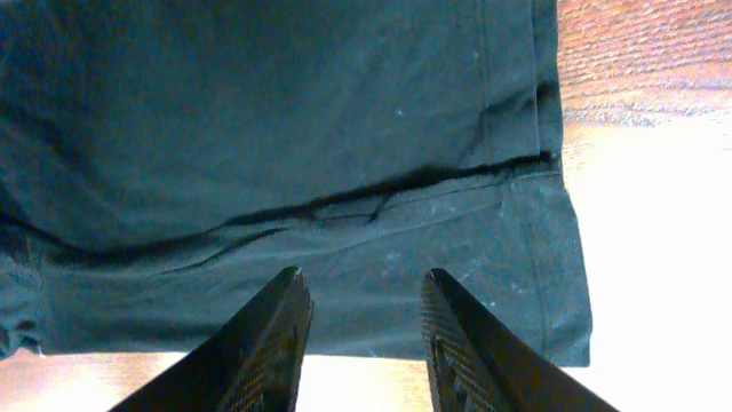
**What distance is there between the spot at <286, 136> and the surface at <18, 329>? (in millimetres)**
About 346 mm.

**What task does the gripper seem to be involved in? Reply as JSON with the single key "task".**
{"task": "folding or spreading out a piece of fabric"}

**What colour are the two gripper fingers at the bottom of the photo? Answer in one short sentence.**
The gripper fingers are black.

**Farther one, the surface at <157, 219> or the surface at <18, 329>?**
The surface at <18, 329> is the farther one.

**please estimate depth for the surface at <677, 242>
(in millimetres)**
The depth is 180 mm.

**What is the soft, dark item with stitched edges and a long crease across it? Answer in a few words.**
A piece of cloth or clothing

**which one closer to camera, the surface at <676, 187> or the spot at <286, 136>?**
That's the surface at <676, 187>.

